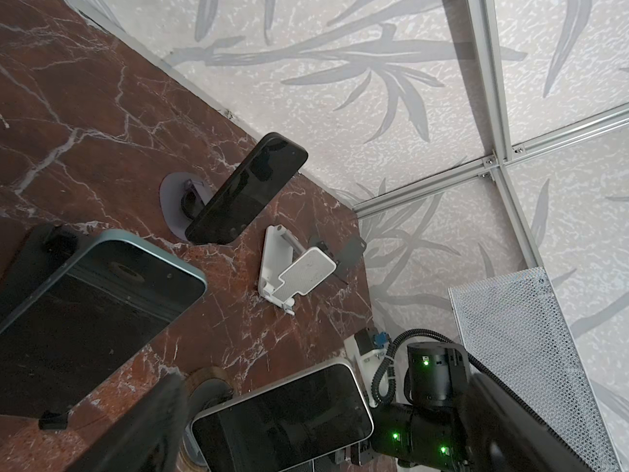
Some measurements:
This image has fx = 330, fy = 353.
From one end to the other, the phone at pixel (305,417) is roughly 14.6 cm.
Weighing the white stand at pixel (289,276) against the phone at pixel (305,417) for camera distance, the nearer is the phone.
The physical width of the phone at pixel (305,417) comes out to 7.3 cm.
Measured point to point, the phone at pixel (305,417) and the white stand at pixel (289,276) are 19.9 cm apart.
